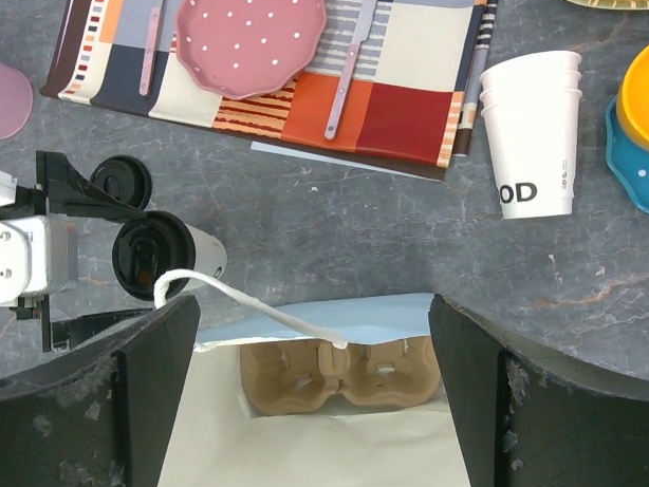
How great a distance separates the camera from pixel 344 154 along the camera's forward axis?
1.587 ft

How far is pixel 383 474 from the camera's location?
314mm

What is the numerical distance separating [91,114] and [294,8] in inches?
12.23

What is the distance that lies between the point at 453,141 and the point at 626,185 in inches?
6.66

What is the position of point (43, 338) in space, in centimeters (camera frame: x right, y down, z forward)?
(-21.1, 7.1, 30.4)

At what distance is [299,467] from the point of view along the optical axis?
1.105ft

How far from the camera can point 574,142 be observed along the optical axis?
384 mm

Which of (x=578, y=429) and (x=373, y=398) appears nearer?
(x=578, y=429)

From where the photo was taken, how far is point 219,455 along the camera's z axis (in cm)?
36.0

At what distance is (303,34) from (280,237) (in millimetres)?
244

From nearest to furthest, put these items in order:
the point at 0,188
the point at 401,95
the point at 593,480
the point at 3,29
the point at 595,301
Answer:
the point at 593,480 → the point at 0,188 → the point at 595,301 → the point at 401,95 → the point at 3,29

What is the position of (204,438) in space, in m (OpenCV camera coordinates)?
(-0.100, 0.163, 0.340)

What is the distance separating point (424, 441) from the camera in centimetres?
34.6

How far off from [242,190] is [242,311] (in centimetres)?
14.7

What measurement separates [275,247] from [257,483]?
0.830 ft

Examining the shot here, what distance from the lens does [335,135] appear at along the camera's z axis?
48.2cm

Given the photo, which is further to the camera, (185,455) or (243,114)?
(243,114)

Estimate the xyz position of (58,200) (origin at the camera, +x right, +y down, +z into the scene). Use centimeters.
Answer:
(-18.8, -3.1, 28.7)

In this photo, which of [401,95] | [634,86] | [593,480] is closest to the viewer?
[593,480]

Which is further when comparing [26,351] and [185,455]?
[26,351]

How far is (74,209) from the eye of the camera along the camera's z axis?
1.101 ft

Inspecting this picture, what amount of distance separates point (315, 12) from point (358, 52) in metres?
0.07

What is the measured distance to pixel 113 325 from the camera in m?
0.33
